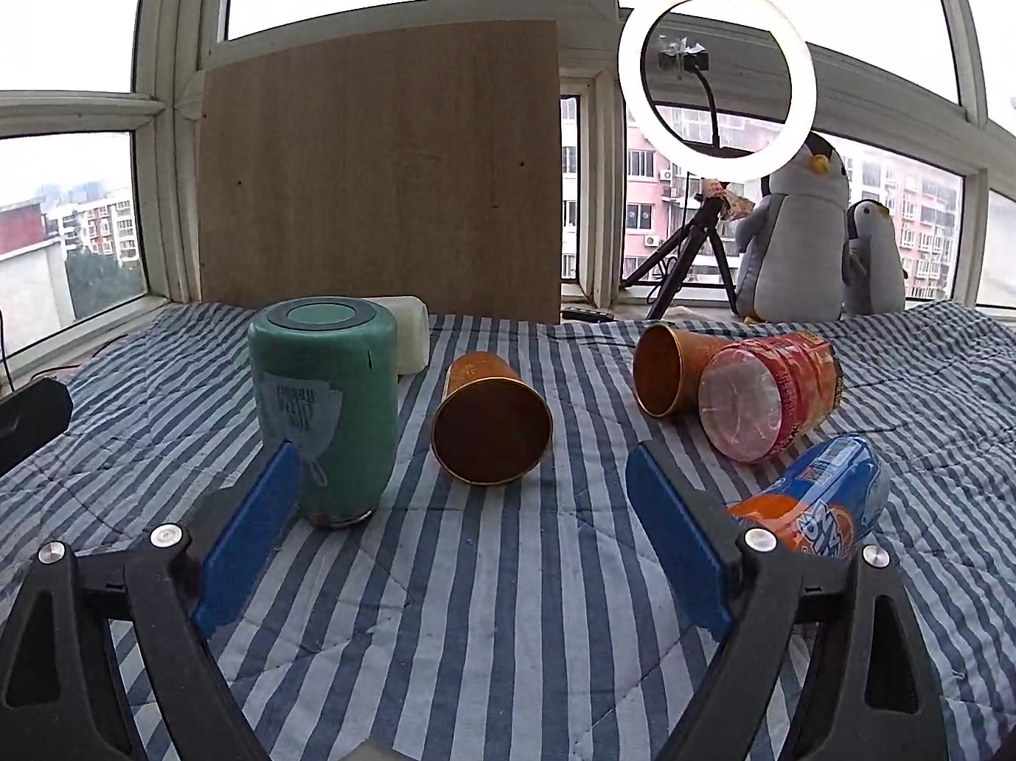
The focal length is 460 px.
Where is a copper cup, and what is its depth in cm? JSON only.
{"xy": [494, 426], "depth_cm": 27.9}
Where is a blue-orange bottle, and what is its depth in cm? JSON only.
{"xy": [829, 496], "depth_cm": 14.1}
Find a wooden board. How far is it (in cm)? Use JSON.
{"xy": [371, 164], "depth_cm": 57.6}
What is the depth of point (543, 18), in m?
0.523
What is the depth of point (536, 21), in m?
0.507
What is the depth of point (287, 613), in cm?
17.1
